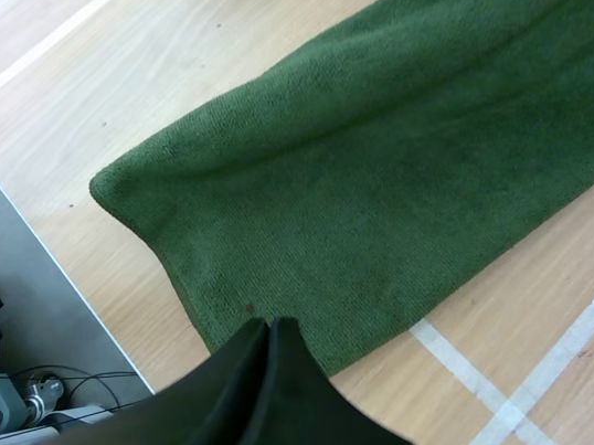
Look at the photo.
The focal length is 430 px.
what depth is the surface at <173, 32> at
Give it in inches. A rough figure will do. I'd estimate 14 inches.
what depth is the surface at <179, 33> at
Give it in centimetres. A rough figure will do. The depth is 35 centimetres.
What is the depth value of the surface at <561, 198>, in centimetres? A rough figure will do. Close to 25 centimetres.
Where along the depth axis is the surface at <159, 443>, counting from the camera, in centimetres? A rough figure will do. 5 centimetres or so.
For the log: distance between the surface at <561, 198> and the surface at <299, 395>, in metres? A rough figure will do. Approximately 0.24 metres.
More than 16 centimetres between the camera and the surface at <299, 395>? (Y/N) N
